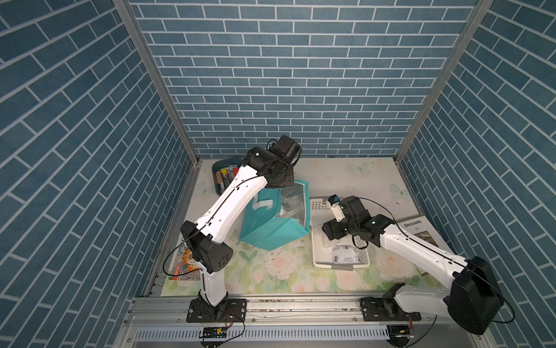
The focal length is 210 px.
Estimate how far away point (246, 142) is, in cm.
118.7
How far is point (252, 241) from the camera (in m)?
0.83
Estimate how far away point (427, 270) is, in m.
0.49
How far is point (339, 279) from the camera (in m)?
0.83
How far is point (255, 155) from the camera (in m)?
0.51
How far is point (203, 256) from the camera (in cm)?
45.9
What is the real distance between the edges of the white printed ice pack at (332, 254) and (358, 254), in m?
0.10
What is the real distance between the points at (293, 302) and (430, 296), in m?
0.45
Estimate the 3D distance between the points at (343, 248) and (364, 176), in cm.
47.4
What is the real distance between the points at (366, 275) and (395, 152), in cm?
74.7
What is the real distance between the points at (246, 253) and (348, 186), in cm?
59.5
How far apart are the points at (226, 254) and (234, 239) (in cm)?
44.6
